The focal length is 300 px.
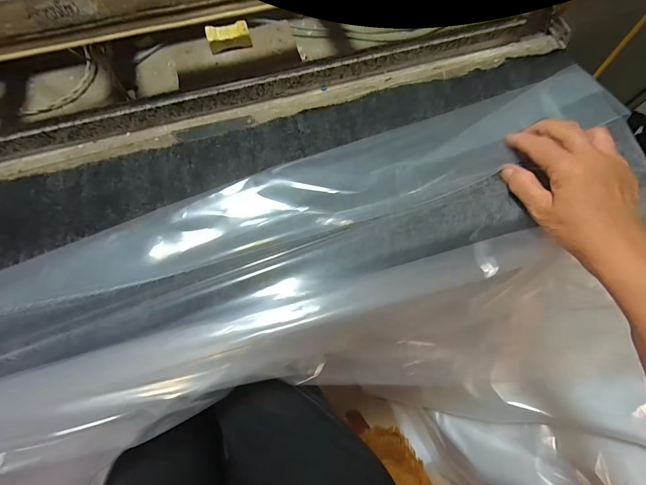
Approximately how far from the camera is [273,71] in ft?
1.140

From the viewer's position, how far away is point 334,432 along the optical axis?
1.336 feet

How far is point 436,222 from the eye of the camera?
1.030 feet

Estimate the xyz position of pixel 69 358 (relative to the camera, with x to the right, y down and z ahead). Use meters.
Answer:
(-0.238, 0.109, 0.286)

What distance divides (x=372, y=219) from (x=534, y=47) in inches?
12.97

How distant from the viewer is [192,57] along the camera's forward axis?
1.178 feet

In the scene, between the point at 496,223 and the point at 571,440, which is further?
the point at 571,440

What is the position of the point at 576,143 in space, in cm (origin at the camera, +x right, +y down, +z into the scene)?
(23.9, -9.3, 28.8)

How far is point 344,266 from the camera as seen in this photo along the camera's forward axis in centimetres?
30.6

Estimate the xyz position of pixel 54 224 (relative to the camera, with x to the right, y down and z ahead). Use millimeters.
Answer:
(-272, -18, 308)

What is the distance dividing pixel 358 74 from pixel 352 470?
0.499 metres

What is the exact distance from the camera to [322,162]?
1.091ft

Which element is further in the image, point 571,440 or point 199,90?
point 571,440

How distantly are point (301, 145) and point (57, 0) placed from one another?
229 millimetres

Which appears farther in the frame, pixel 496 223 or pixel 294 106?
pixel 294 106

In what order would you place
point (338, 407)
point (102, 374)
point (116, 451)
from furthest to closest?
1. point (338, 407)
2. point (116, 451)
3. point (102, 374)

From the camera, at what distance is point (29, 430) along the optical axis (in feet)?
0.967

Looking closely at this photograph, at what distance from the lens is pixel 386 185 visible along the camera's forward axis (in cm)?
32.6

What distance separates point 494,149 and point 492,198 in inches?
2.37

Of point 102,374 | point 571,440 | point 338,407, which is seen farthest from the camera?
point 338,407

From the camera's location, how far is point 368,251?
1.004 ft

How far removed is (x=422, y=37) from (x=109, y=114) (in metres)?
0.367

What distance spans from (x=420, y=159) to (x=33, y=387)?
0.445 meters
